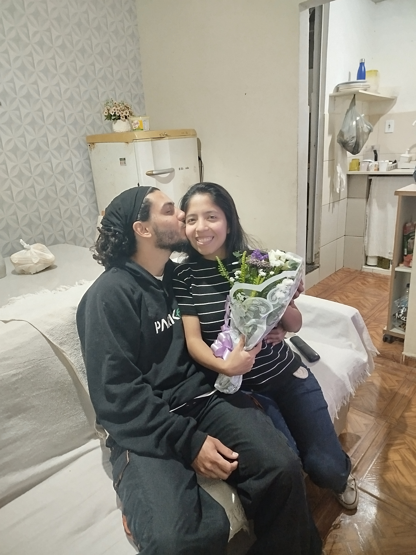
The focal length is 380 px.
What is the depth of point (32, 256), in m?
1.75
